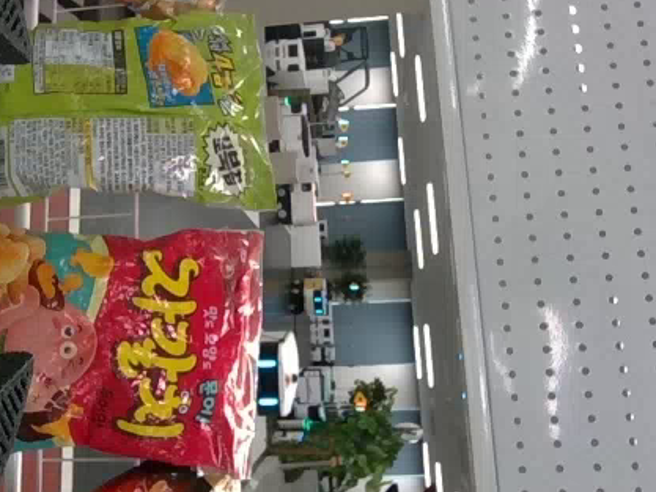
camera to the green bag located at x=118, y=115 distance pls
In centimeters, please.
41.8 centimeters
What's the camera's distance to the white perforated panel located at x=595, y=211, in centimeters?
46.9 centimeters
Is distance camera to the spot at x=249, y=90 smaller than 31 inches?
Yes
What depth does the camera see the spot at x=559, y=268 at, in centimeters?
46.6 centimeters
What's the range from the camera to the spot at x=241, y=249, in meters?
0.464 meters
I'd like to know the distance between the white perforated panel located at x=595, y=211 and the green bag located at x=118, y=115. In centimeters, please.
35.0 centimeters
